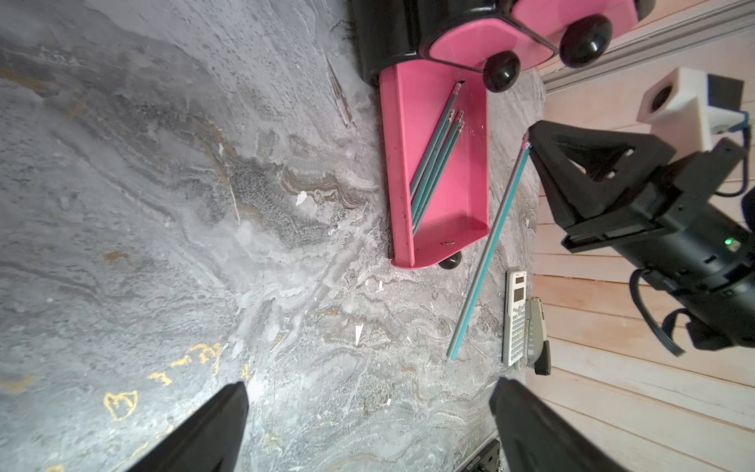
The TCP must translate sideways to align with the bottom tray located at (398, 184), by 2.5 centimetres to the right.
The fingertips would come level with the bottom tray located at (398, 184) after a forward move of 17.4 centimetres.
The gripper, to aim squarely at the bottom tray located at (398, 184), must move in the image up.
